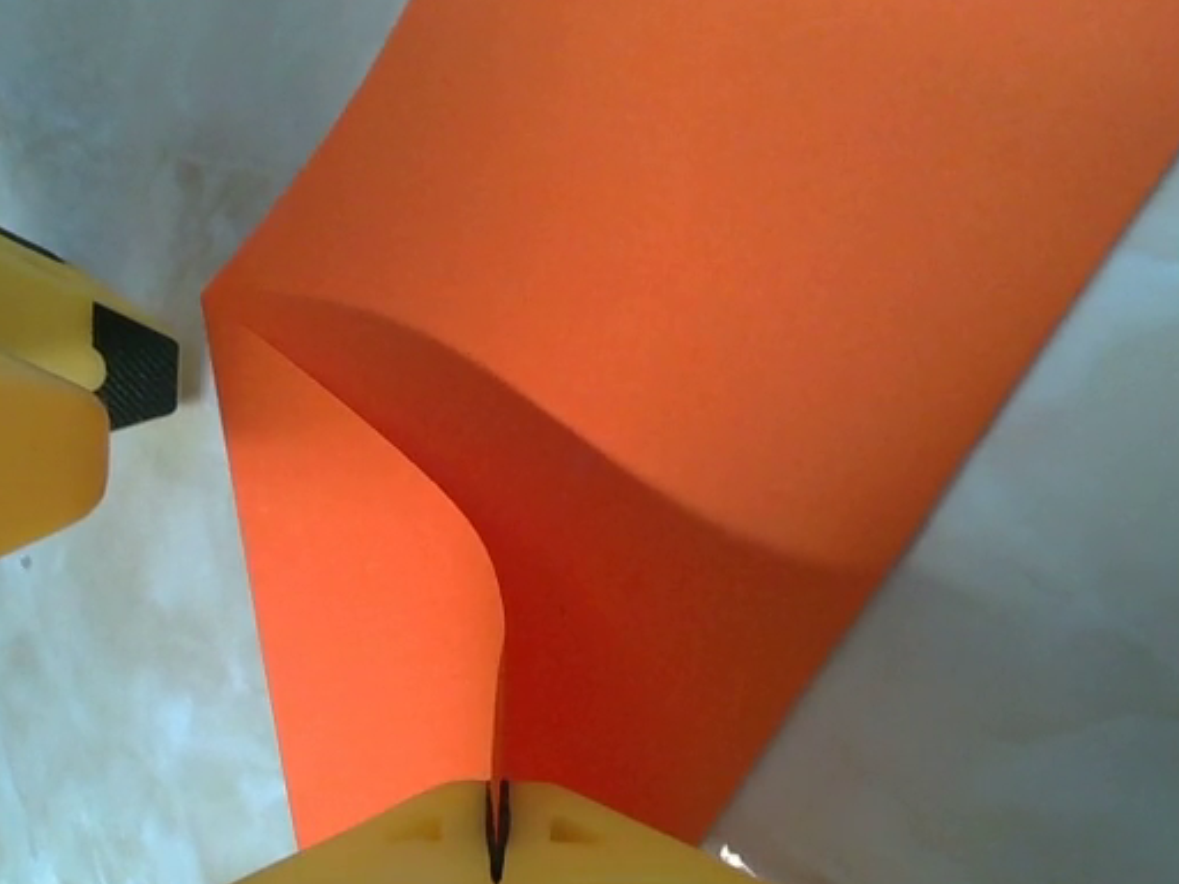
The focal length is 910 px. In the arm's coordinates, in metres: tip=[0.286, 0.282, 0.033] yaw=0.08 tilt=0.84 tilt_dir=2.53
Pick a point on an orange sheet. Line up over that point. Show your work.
Orange sheet: pixel (682, 240)
Where the gripper would land: (603, 793)
Offset right in the image ≈ 0.011 m
Offset up in the image ≈ 0.064 m
Image right, in the arm's axes = (cos(yaw), sin(yaw)) = (cos(0.08), sin(0.08)) = (0.997, 0.080)
Image up, in the arm's axes = (-sin(yaw), cos(yaw)) = (-0.080, 0.997)
Move = offset right × image right + offset up × image up = 0.011 × (0.997, 0.080) + 0.064 × (-0.080, 0.997) = (0.006, 0.065) m
New position = tip + move = (0.286, 0.282) + (0.006, 0.065) = (0.292, 0.347) m
Distance to move = √(0.006² + 0.065²) = 0.065 m
Lined up before moving (within 0.02 m)? 0.065 ≥ 0.02, so no
